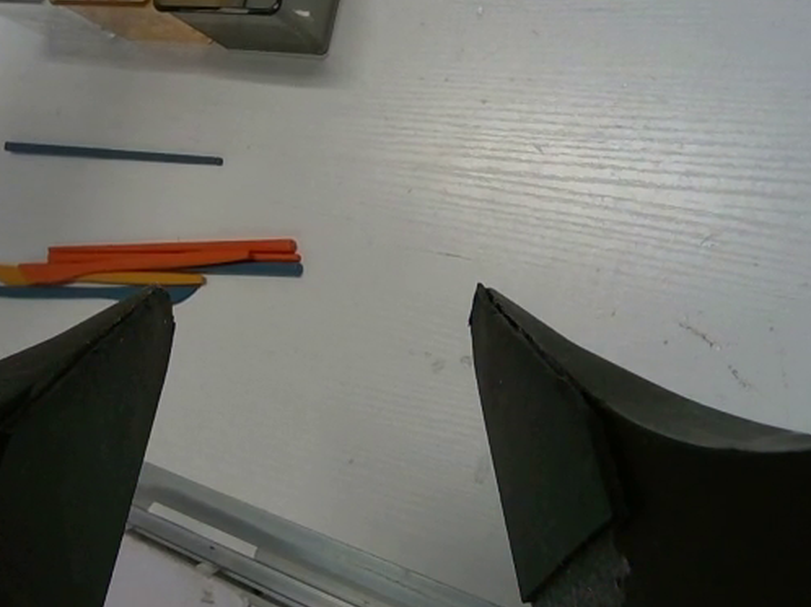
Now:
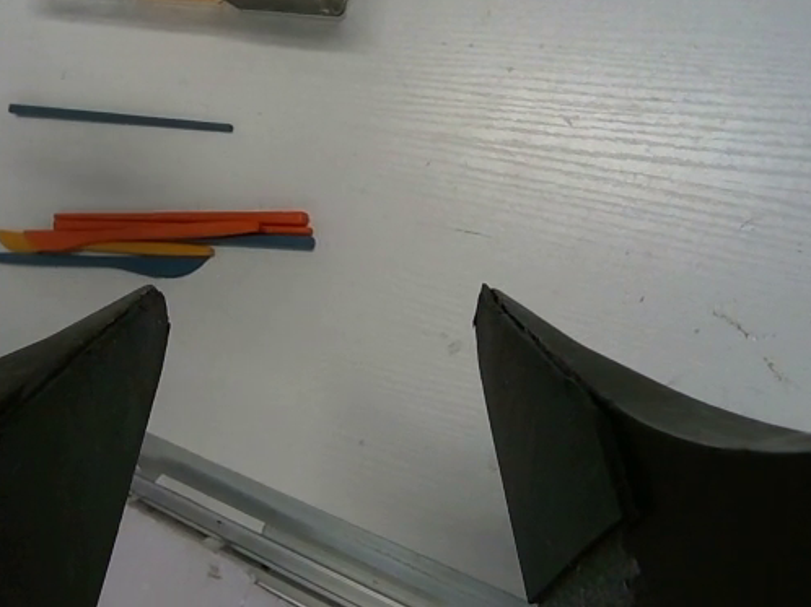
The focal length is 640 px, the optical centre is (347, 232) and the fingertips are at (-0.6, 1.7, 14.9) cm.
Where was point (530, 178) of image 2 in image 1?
[505, 203]
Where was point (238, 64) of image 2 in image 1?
[227, 100]
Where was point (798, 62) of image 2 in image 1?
[746, 91]
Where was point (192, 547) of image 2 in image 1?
[186, 573]
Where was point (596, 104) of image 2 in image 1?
[564, 132]
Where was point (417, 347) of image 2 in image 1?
[403, 366]
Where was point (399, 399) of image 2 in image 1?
[387, 418]
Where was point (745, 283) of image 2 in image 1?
[707, 296]
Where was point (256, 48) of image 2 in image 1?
[244, 85]
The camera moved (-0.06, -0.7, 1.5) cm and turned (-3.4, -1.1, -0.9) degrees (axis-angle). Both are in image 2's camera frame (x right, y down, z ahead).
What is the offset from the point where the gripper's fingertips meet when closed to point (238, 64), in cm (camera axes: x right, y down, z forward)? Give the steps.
Same point in image 1: (227, 100)
Lens distortion: small
With the camera's turn undone = (227, 100) rotated by (3.4, 1.1, 0.9) degrees = (240, 59)
Parallax in y = 59 − 64 = -5 px, too small to triangulate
Depth by eye ≈ 37.0 cm
Right of the camera = (x − centre x) × depth ÷ focal length = (238 − 347) × 37.0 ÷ 640 = -6.3 cm
Down from the camera = (y − centre y) × depth ÷ focal length = (64 − 232) × 37.0 ÷ 640 = -9.7 cm
Offset = (right, down, depth) − fingertips = (-6.3, -9.7, 37.0) − (-0.6, 1.7, 14.9) = (-5.7, -11.4, 22.1) cm
Is that point where the fingertips would close? no
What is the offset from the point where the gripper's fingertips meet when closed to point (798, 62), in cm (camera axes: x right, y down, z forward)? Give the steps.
Same point in image 1: (746, 91)
Lens distortion: small
With the camera's turn undone = (746, 91) rotated by (3.4, 1.1, 0.9) degrees = (772, 55)
Parallax in x = 772 − 798 = -26 px
Pixels from centre = 772 − 347 = 425 px
Depth = (focal length × move right − pixels from centre × move ahead) ÷ parallax = (640 × (-0.06) − 425 × 1.5) ÷ (-26) = (-38.4 − 637.5) ÷ (-26) = -675.9 ÷ (-26) = 26.0 cm
Right of the camera ≈ 18.6 cm
Down from the camera ≈ -7.0 cm
Offset = (right, down, depth) − fingertips = (18.6, -7.0, 26.0) − (-0.6, 1.7, 14.9) = (19.2, -8.7, 11.1) cm
Is that point where the fingertips would close? no
